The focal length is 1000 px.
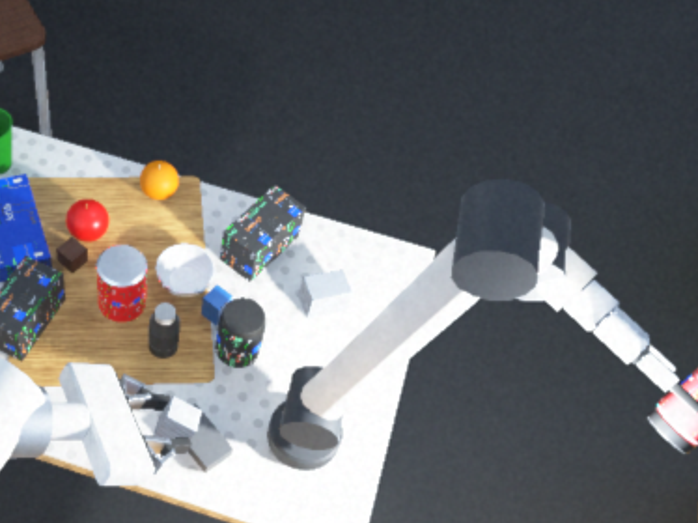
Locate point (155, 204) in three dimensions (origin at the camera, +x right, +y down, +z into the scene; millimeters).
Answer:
(-318, -95, 1634)

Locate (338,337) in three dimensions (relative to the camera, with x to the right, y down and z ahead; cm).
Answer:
(-1.6, 11.7, 156.0)

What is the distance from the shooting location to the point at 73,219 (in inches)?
59.90

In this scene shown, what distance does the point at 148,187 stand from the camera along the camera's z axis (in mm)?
1599

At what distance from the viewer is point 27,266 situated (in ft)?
4.707

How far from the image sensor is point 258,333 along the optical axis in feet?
4.686

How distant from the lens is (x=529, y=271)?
980mm

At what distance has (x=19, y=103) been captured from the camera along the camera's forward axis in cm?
280.1

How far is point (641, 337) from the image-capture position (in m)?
1.174

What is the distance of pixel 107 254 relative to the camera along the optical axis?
4.696 ft
